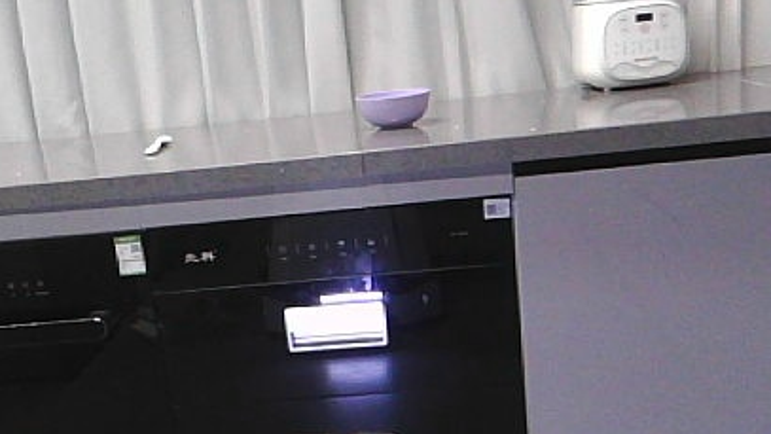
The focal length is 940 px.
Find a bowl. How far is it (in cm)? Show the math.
Location: (398, 108)
Edge pixels: (361, 111), (427, 106)
Span in the image = sqrt((427 - 361)^2 + (111 - 106)^2) = 66 px
Physical span: about 11.4 cm
Depth = focal length * physical span / span in the image = 940 * 11.4 / 66 = 162.4 cm
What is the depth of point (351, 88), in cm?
203.2
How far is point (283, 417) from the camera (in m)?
1.571
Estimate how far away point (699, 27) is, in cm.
191.4
